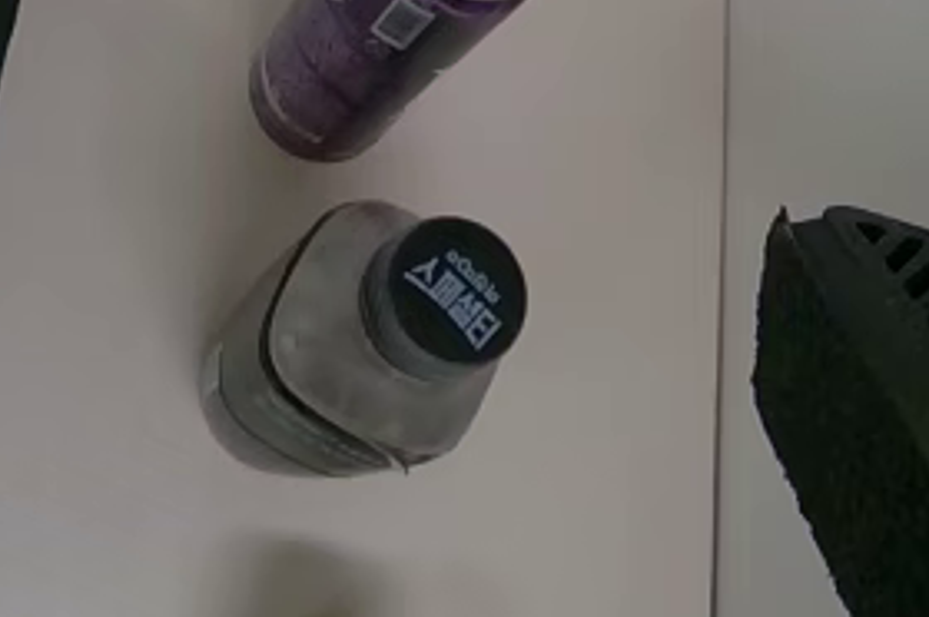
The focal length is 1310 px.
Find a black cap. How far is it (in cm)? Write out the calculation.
Pixel: (452, 276)
Edges: (403, 237), (508, 342)
Apparent size = sqrt((508 - 403)**2 + (342 - 237)**2) = 148 px
True size ~ 3.7 cm
Depth = focal length * true size / apparent size = 1310 * 3.7 / 148 = 32.8 cm
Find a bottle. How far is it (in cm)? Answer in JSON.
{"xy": [356, 359], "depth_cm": 33.9}
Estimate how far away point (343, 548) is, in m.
0.460
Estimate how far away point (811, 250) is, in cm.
10.6
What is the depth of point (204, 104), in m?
0.492
